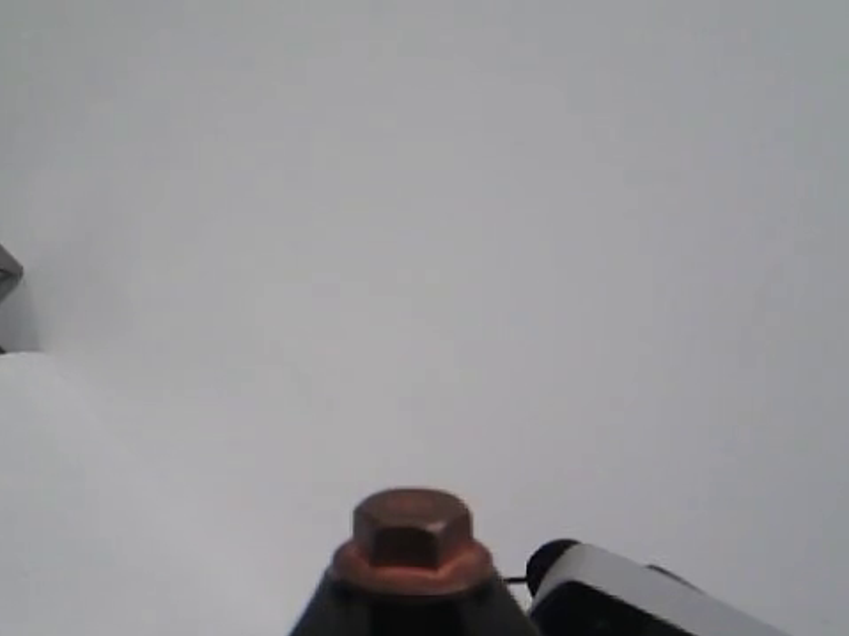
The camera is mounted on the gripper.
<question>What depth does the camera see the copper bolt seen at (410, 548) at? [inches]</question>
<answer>4.1 inches</answer>
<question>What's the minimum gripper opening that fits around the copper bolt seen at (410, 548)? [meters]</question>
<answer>0.016 meters</answer>
